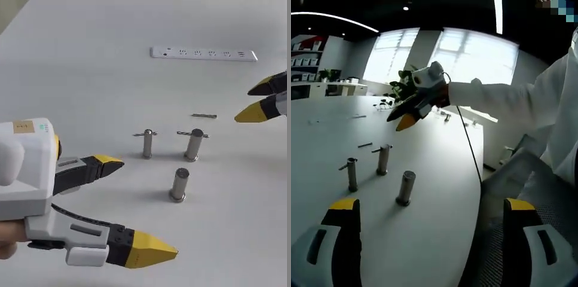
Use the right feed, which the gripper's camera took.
Going straight from the bare silver metal pin at (406, 188) to point (422, 217) covers 0.061 metres.
From the lens, the bare silver metal pin at (406, 188) is about 0.182 metres away.
The white sleeve at (511, 101) lies at roughly 0.259 metres from the camera.
From the lens, point (489, 139) is about 2.295 metres away.
Along the camera's viewing axis, the loose cotter pin at (366, 145) is 0.323 metres out.
